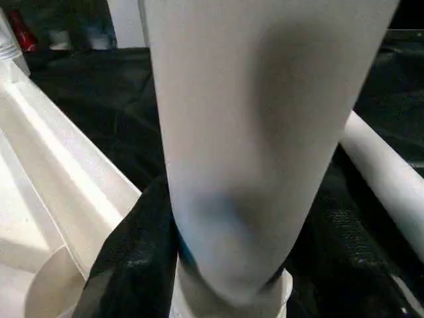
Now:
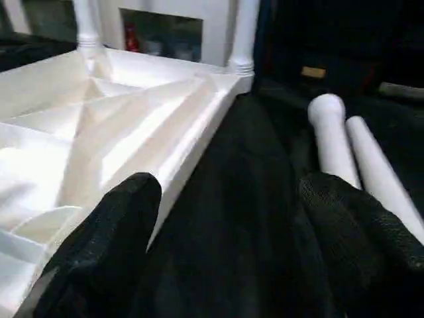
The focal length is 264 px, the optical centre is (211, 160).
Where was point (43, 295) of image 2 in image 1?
on the gripper
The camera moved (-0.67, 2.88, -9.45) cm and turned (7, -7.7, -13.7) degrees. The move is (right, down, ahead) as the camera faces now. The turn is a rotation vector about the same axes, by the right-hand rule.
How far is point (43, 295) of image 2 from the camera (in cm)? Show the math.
Same point in image 1: it moves with the camera, so can't triangulate
Estimated depth ≈ 5.0 cm
